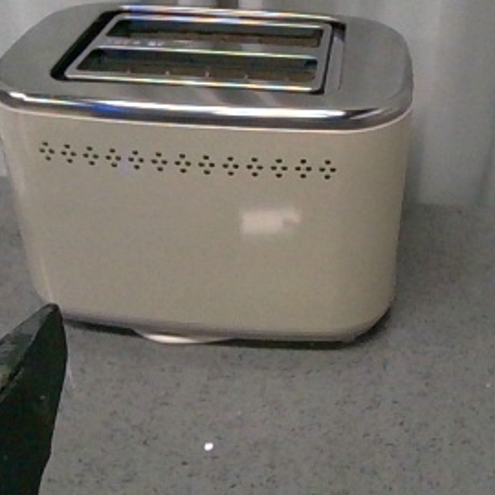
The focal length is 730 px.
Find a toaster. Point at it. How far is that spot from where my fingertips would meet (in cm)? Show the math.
Where the fingertips would meet: pixel (348, 325), depth ≈ 10.0 cm
Toaster: pixel (202, 173), depth ≈ 40.6 cm
Forward = object depth - fingertip depth = 40.6 - 10.0 = 30.6 cm
Right of the fingertips ≈ -5.7 cm
Down from the fingertips ≈ -1.6 cm
Straight-line distance = sqrt(forward^2 + right^2 + down^2) = sqrt(30.6^2 + (-5.7)^2 + (-1.6)^2) = 31.2 cm
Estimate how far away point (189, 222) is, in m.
0.425
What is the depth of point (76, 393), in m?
0.451
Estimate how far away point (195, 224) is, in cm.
42.6
